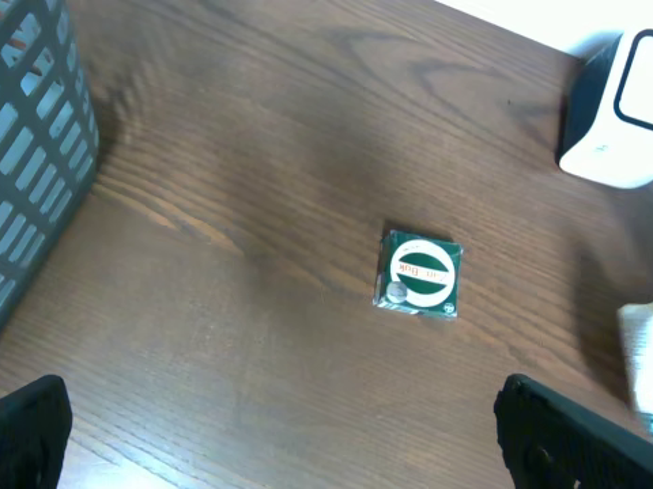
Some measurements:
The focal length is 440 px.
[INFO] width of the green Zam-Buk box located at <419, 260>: 6 centimeters.
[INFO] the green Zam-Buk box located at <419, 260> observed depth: 37 centimeters.
